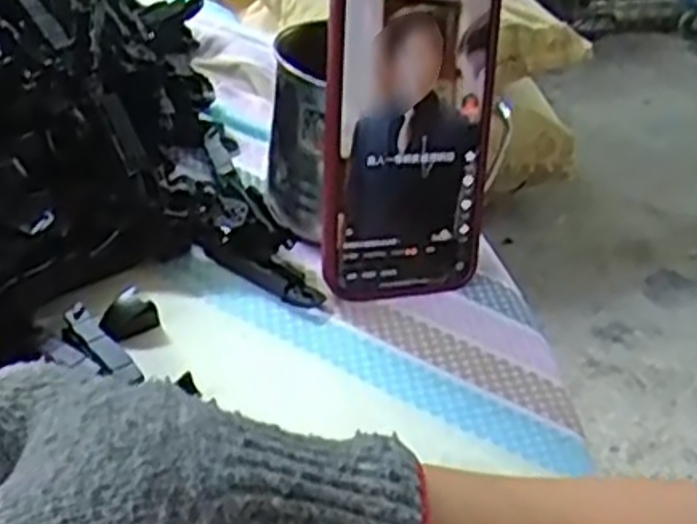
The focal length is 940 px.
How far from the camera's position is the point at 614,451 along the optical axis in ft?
5.061

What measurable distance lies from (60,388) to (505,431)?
21.3 centimetres

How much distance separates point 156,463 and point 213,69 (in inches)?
18.41

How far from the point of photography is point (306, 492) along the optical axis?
208 mm

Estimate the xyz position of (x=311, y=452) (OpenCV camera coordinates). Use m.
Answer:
(-0.008, 0.044, 0.218)

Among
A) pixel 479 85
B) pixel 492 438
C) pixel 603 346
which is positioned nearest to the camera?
pixel 492 438

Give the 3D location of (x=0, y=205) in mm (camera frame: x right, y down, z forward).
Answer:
(-138, -22, 375)

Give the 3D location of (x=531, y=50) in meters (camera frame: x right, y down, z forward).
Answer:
(0.345, -0.400, 1.776)

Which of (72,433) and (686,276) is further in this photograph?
(686,276)

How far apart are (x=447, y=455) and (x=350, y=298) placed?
0.101 meters

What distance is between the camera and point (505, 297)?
45.8 centimetres

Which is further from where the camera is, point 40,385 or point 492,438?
point 492,438

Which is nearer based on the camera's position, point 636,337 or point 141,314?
point 141,314

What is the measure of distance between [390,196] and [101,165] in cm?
13.4

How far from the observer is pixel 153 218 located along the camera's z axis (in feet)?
1.430

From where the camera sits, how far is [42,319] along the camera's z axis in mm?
404

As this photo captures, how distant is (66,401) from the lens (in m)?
0.209

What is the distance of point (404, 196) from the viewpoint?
16.99 inches

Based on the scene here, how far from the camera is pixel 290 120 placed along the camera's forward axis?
0.462 m

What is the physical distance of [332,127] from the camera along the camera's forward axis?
415 millimetres

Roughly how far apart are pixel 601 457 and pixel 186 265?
124.9 centimetres

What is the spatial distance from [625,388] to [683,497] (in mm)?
1470

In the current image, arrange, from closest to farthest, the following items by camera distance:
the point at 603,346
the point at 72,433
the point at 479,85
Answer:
1. the point at 72,433
2. the point at 479,85
3. the point at 603,346
